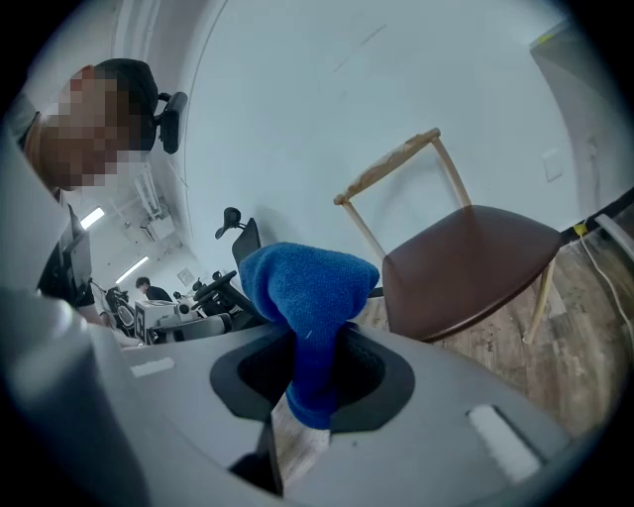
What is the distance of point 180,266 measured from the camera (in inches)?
169.14

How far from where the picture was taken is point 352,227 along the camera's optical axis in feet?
2.508

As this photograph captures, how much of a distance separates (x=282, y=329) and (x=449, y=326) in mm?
276

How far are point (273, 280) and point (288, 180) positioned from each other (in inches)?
32.37

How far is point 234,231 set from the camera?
155.3 centimetres

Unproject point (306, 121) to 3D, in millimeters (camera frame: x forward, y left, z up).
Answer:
(541, 48, 575)

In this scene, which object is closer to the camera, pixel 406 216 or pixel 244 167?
pixel 406 216

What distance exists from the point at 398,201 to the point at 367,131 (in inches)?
12.10

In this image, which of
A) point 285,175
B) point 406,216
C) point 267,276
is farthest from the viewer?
point 285,175

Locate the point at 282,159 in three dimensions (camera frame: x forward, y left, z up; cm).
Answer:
(72.4, 18.7, 49.0)

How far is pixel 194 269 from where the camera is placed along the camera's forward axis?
177.52 inches

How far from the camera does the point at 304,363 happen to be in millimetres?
83

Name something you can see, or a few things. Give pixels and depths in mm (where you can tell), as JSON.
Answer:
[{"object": "blue cloth", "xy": [303, 288], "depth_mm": 86}, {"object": "chair", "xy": [466, 262]}]

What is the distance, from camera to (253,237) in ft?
3.345

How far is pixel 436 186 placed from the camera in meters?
0.450

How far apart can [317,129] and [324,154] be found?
0.119m

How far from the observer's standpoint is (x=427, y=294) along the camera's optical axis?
270mm

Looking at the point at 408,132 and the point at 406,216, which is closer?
the point at 408,132
